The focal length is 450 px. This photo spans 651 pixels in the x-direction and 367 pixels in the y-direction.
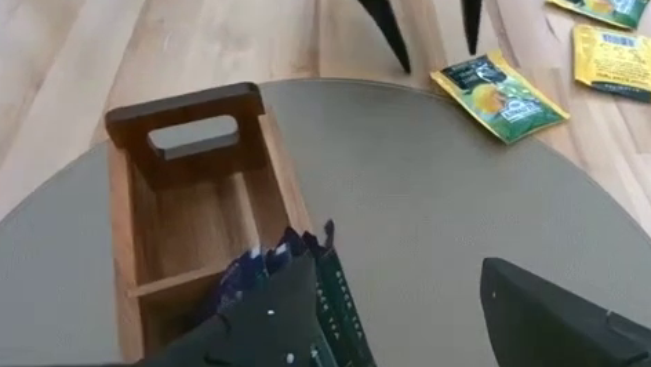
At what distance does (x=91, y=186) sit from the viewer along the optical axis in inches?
10.29

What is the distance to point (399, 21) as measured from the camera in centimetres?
35.1

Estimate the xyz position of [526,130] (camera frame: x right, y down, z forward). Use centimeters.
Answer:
(12.6, -3.3, 27.3)

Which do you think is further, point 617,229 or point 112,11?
point 112,11

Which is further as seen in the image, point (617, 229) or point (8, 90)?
point (8, 90)

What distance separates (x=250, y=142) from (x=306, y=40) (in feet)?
0.44

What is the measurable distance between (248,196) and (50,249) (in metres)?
0.10

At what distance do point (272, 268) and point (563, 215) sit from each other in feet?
0.57

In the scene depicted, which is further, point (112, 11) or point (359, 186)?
point (112, 11)

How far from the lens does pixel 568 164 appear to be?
263 mm

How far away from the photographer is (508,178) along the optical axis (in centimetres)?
25.8

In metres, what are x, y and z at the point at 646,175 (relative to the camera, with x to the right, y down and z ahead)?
(0.198, -0.005, 0.259)

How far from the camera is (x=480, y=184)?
256 mm

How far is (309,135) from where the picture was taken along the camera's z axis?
0.28 metres

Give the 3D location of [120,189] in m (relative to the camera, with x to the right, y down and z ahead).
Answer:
(-0.087, 0.003, 0.199)

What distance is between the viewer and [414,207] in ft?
0.81

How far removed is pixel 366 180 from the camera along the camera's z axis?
259 millimetres

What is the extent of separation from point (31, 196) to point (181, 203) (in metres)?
0.09

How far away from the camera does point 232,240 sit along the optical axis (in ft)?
0.76

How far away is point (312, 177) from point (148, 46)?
6.71 inches

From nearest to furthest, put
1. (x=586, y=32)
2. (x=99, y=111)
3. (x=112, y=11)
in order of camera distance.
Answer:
(x=99, y=111) → (x=586, y=32) → (x=112, y=11)

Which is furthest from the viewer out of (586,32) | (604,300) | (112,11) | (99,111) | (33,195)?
(112,11)
